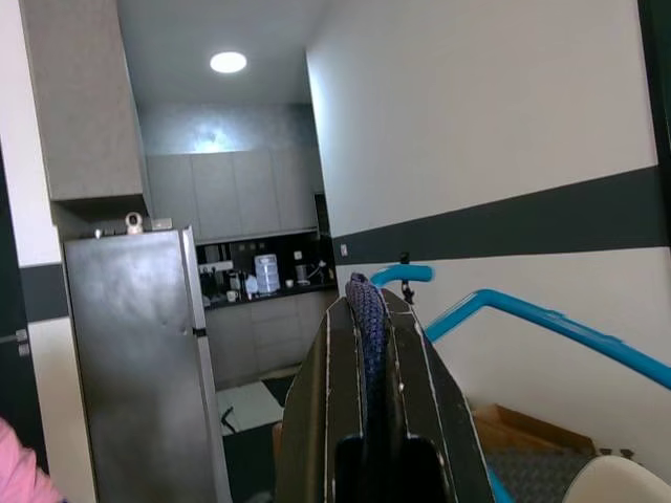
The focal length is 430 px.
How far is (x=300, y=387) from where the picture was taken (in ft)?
0.25

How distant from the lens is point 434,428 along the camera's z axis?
2.62 inches

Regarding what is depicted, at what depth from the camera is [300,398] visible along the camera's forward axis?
7.4cm

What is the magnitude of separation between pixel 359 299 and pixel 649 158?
102.8 centimetres

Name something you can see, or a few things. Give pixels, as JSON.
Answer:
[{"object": "grey fridge", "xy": [136, 346]}]

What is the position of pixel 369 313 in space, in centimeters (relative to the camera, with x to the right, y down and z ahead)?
(0.6, 1.3, 8.7)

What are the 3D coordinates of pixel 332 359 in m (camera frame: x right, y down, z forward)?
(-0.001, 0.020, 0.077)

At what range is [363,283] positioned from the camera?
97 millimetres

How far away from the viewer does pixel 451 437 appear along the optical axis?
0.218ft

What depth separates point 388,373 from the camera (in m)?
0.08

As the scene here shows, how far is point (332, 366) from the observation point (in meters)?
0.08

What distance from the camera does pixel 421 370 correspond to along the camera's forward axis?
2.99 inches
